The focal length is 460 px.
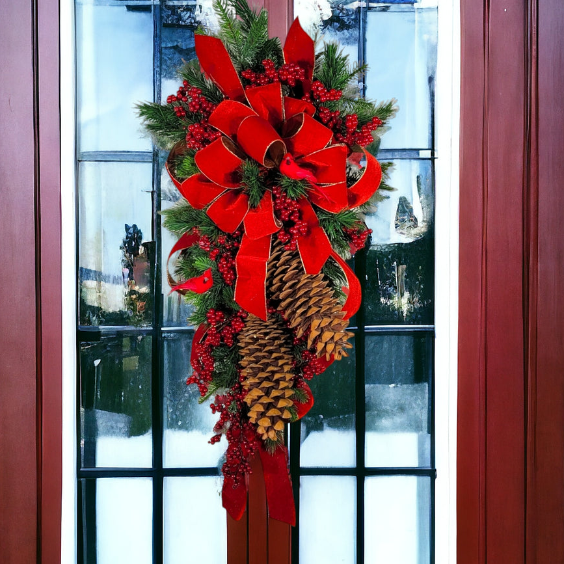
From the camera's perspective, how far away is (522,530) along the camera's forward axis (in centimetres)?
110

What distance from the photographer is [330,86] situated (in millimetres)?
863

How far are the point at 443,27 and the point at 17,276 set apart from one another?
1.13 m

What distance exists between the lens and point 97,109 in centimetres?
105

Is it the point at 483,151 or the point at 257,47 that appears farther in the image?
the point at 483,151

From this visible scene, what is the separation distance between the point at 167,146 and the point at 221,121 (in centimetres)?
15

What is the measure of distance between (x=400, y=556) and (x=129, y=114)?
4.04ft

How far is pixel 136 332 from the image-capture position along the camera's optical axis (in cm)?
109

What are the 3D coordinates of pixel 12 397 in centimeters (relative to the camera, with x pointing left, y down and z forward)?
(61, 26, 104)

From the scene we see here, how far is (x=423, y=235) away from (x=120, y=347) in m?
0.77

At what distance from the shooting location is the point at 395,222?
3.66 feet

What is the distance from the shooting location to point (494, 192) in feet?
3.48

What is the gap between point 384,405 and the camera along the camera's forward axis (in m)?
1.14

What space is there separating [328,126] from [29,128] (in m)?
0.68

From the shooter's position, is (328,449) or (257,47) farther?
(328,449)

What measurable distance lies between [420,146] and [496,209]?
225 millimetres

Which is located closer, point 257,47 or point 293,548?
point 257,47

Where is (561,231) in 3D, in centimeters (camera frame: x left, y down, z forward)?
(-63, -12, 106)

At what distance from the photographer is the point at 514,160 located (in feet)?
3.46

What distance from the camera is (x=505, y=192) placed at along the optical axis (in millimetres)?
1060

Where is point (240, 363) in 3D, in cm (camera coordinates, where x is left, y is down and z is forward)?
(8, 15, 87)
